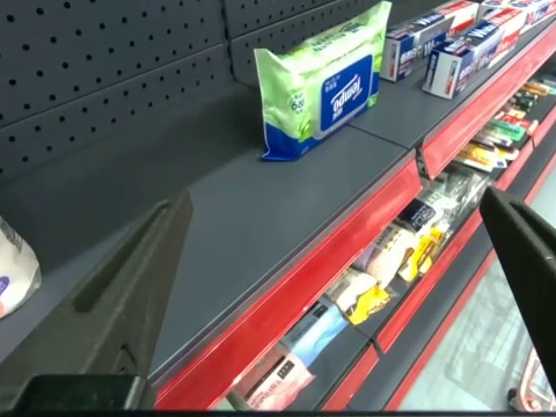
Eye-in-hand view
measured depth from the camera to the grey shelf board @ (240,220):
35 cm
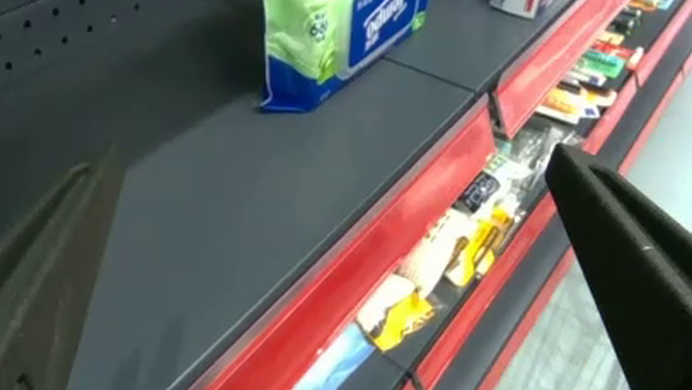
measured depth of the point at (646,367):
10 cm
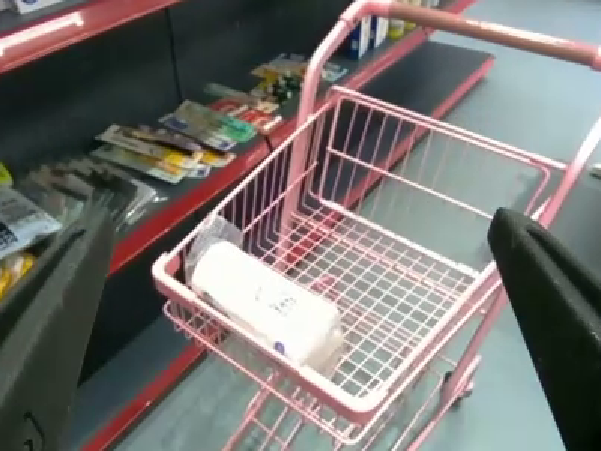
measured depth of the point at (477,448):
117 cm
